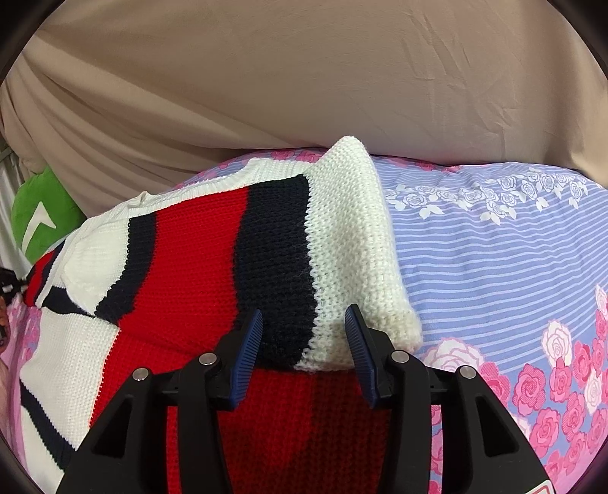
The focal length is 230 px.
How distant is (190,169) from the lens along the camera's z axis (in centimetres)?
34.3

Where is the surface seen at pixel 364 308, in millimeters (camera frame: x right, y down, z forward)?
(30, 26, 114)

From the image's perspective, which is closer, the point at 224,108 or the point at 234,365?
the point at 234,365

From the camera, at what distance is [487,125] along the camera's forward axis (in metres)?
0.176

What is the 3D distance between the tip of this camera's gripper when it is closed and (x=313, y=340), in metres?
0.011

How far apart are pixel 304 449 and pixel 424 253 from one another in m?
0.151

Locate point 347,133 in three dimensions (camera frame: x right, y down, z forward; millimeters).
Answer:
(50, -142, 244)

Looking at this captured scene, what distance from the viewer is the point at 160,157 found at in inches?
12.73

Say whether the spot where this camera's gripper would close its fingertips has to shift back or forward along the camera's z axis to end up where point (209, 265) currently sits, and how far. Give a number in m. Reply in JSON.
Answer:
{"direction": "forward", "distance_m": 0.035}

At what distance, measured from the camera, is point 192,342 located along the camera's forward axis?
132mm

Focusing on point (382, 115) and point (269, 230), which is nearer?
point (269, 230)

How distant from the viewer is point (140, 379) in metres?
0.060

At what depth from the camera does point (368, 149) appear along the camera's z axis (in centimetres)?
25.6

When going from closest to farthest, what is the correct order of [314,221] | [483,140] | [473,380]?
1. [473,380]
2. [314,221]
3. [483,140]

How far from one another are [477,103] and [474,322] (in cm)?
22.6

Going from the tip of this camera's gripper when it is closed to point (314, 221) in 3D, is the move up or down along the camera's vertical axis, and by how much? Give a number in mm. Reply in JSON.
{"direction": "up", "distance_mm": 60}

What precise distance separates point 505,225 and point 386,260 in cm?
14.4

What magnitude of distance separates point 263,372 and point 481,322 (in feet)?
0.470

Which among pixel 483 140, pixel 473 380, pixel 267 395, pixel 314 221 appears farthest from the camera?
pixel 483 140

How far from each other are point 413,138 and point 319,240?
18.6cm

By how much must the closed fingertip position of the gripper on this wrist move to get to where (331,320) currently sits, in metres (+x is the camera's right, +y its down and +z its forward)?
(0.014, -0.001, -0.003)

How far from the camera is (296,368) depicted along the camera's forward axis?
12.4 cm

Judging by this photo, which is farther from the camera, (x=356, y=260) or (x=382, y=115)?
(x=382, y=115)

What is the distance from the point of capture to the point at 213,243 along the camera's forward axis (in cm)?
17.3

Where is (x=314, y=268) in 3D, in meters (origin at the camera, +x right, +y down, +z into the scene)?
(0.006, 0.007, 0.141)

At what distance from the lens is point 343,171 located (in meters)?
0.162

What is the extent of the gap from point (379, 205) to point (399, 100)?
150mm
